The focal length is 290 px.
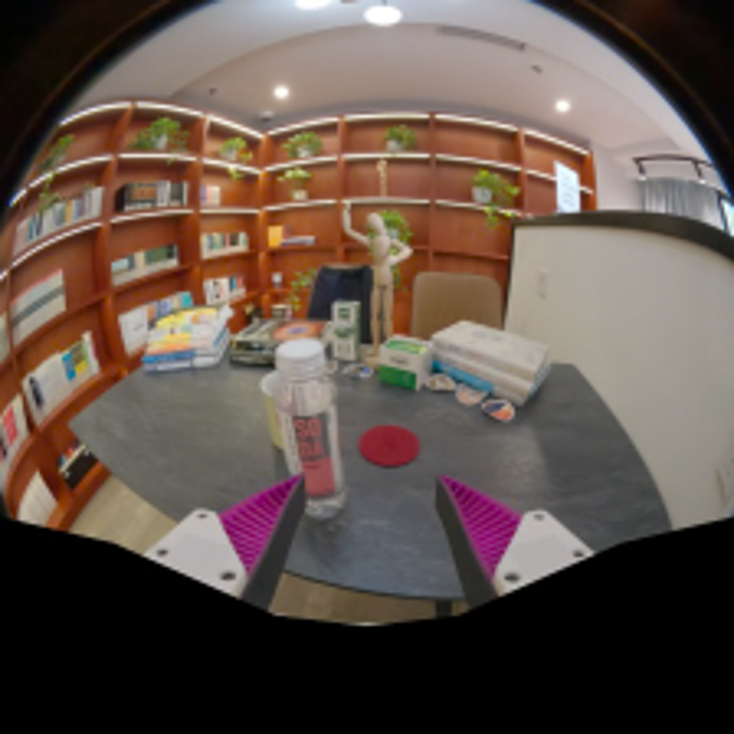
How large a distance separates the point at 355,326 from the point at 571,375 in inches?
21.19

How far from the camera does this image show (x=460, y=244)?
2.208 m

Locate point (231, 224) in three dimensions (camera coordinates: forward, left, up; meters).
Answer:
(2.189, 1.274, 1.304)

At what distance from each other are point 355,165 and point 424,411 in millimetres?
2479

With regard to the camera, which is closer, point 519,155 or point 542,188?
point 519,155

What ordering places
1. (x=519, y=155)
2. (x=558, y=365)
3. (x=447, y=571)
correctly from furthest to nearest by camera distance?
(x=519, y=155), (x=558, y=365), (x=447, y=571)

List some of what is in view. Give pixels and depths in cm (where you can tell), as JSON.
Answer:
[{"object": "clear plastic water bottle", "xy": [309, 427]}, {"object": "clear cup", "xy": [276, 407]}, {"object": "small red disc", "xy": [391, 447], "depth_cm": 38.6}, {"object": "grey table", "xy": [493, 444], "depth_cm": 38.7}]

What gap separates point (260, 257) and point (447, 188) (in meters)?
1.825

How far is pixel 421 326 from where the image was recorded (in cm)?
114.5

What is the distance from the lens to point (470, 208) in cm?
200.8

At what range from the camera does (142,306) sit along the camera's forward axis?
140.6cm

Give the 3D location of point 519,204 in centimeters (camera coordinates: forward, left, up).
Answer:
(187.6, -126.8, 135.3)

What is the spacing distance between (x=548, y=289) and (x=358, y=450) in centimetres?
86.0

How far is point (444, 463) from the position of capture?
0.357 metres

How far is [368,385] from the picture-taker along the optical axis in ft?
1.796

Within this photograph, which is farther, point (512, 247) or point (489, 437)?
point (512, 247)

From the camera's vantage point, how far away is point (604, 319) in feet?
1.586

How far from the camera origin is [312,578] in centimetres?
21.2
